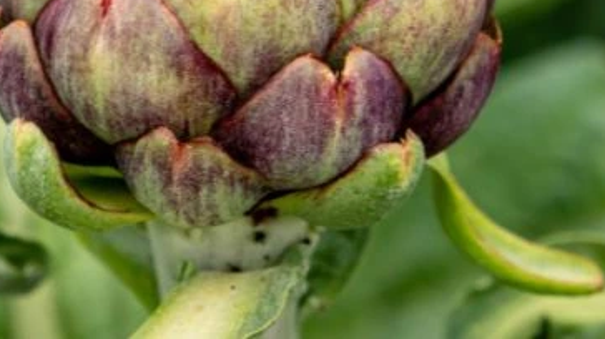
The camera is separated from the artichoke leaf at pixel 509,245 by 315 millimetres.
